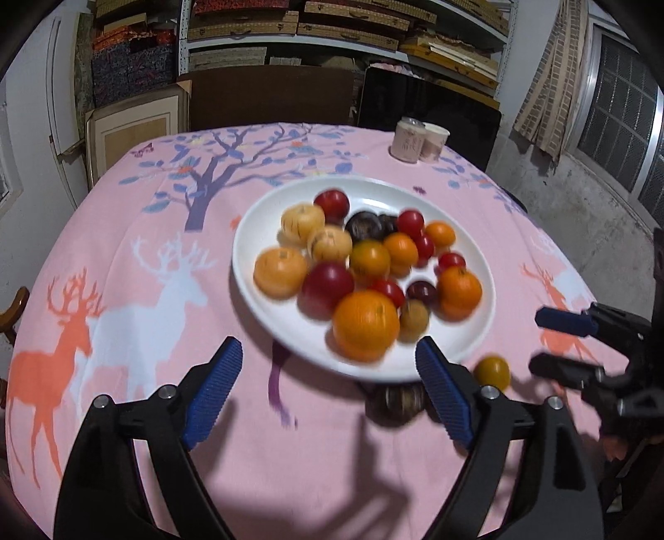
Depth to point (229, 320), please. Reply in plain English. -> Looking through the camera, point (229, 320) is about 19.4 centimetres away.
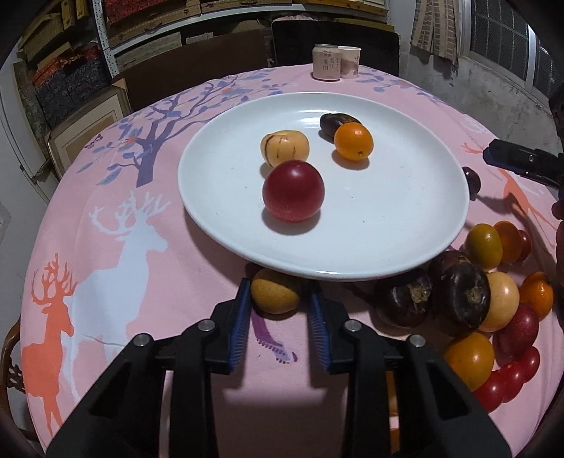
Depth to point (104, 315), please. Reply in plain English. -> Looking through the camera, point (104, 315) is about 11.2 centimetres away.
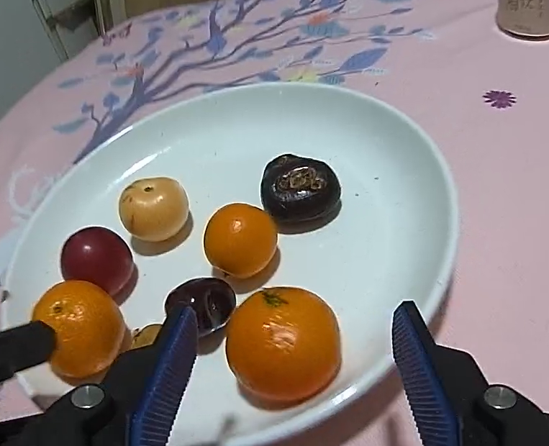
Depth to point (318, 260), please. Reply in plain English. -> Looking through the camera, point (318, 260) is about 22.4 centimetres away.
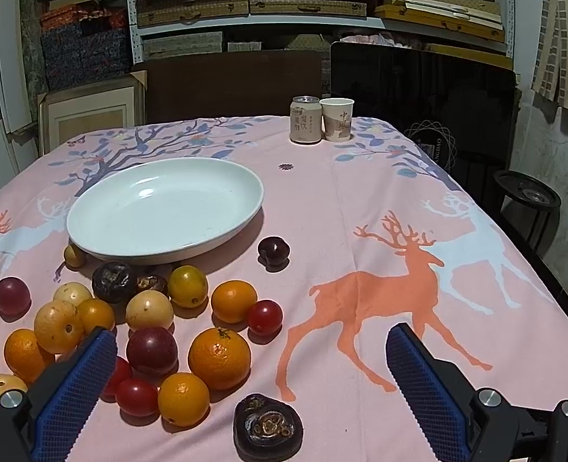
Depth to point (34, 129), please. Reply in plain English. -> Looking through the camera, point (34, 129) is about 140.8 centimetres away.
